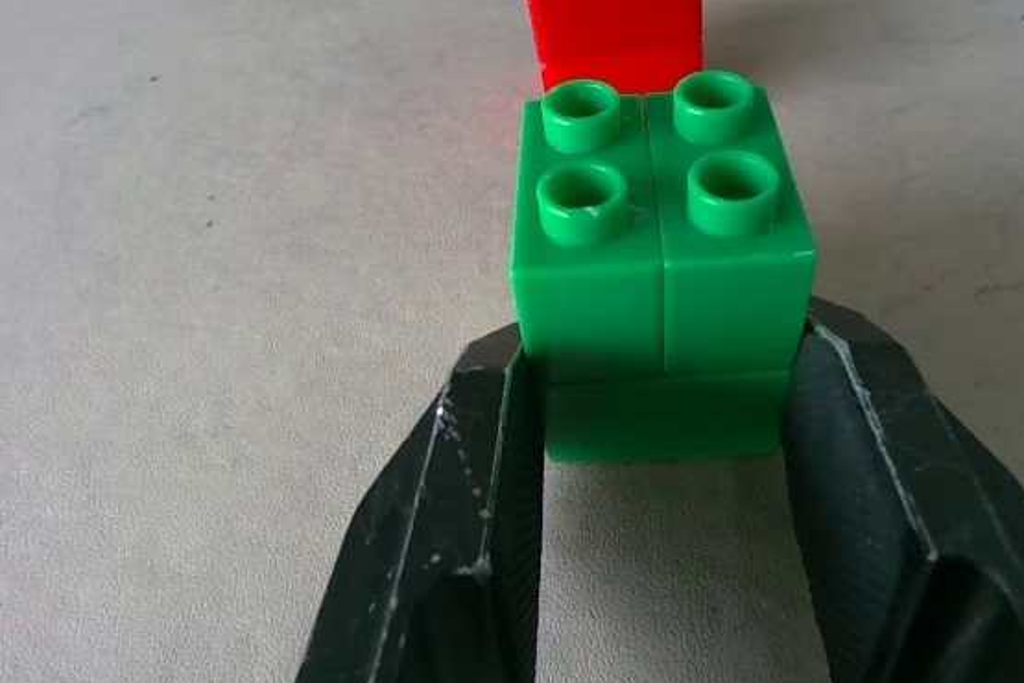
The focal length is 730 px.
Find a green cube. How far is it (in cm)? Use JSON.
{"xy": [583, 270], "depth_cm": 7.7}
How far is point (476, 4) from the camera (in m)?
0.191
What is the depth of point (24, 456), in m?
0.112
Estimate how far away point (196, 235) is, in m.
0.143
